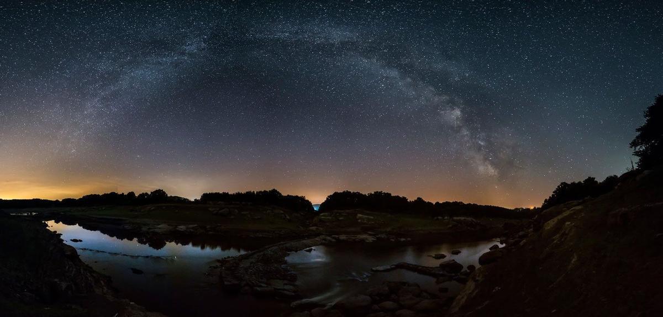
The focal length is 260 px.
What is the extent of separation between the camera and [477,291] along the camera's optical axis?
16016 mm

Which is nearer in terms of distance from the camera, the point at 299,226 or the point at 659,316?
the point at 659,316

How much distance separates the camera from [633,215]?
1218cm

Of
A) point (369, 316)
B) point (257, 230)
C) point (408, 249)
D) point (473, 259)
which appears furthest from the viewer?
point (257, 230)

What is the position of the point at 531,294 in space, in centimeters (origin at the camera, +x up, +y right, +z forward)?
(-620, 915, 1206)

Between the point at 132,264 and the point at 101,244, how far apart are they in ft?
58.5

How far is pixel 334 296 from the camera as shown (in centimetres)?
2180

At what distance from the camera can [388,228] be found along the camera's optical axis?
79.1 m

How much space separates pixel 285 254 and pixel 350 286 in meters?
16.5

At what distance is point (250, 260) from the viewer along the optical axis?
31.4 m

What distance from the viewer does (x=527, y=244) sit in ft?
65.4

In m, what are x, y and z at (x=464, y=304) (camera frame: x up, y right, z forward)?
(-8.63, 7.87, 15.64)

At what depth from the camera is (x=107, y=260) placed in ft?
102

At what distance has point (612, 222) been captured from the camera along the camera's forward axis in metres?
13.0

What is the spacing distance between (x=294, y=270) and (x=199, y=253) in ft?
53.8

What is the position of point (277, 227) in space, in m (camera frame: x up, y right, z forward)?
(-18.50, -14.64, 71.00)

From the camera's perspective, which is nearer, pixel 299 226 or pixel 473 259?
pixel 473 259

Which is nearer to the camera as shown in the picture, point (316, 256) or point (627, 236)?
point (627, 236)

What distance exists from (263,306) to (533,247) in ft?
63.5

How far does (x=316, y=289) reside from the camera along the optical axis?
77.3 ft

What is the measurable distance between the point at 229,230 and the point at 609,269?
64.3 metres

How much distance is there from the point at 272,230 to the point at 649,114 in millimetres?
66601

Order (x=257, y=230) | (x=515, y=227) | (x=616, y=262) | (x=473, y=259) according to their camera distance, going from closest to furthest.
(x=616, y=262) → (x=473, y=259) → (x=257, y=230) → (x=515, y=227)
